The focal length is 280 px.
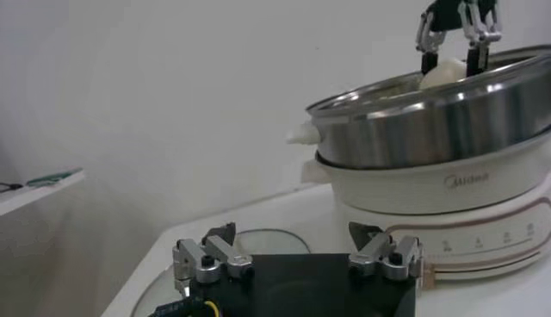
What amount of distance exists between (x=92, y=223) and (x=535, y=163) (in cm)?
89.9

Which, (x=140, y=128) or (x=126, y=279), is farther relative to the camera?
(x=126, y=279)

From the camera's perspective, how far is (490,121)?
0.253 meters

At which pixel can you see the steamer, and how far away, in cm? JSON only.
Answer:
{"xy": [430, 121], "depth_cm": 26.7}

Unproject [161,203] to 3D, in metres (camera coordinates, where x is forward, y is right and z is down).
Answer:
(0.741, -0.307, 0.111)

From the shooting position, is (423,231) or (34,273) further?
(34,273)

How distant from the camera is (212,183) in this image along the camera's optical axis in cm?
73.3

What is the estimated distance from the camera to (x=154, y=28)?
2.131 ft

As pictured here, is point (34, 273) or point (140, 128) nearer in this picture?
point (140, 128)

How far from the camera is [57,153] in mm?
705

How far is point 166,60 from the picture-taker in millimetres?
666

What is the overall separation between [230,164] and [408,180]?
0.501m

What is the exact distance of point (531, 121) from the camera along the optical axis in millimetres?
259

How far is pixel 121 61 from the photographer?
66.3 cm

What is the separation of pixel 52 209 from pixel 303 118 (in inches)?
27.49

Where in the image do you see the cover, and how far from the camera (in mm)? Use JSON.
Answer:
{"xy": [258, 243], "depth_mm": 532}

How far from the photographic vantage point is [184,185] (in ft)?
2.403

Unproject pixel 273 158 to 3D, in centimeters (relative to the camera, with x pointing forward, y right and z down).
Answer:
(72.4, -1.2, -0.6)

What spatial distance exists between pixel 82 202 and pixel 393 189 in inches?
30.42
